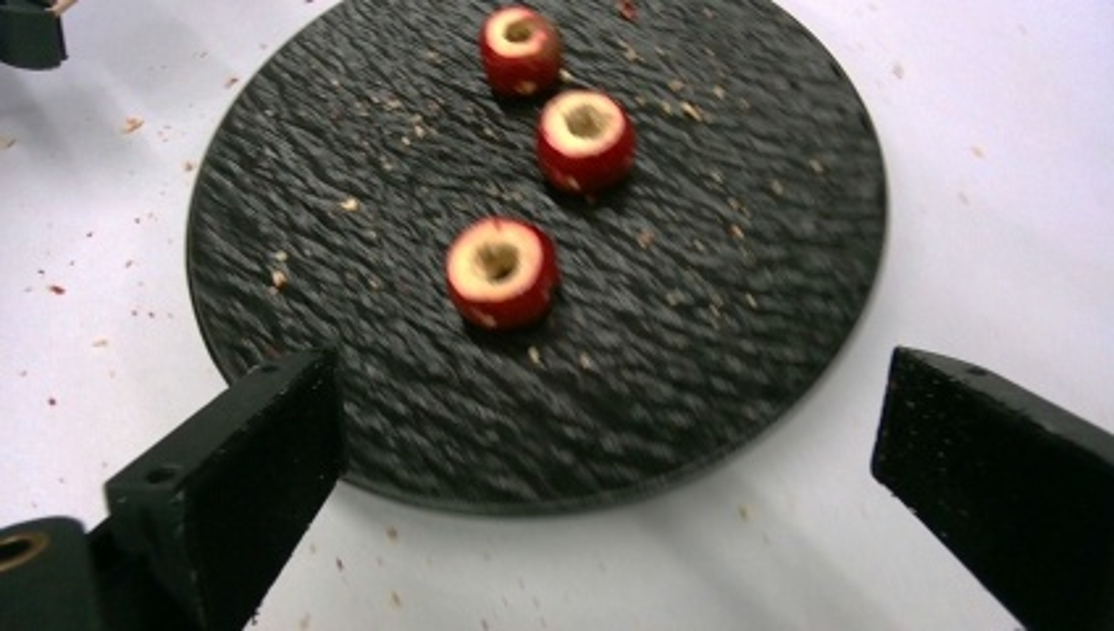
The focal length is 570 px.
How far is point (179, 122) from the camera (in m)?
0.224
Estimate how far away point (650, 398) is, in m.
0.146
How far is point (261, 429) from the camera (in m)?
0.066
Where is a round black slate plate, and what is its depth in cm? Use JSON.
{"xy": [555, 416], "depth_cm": 14.6}
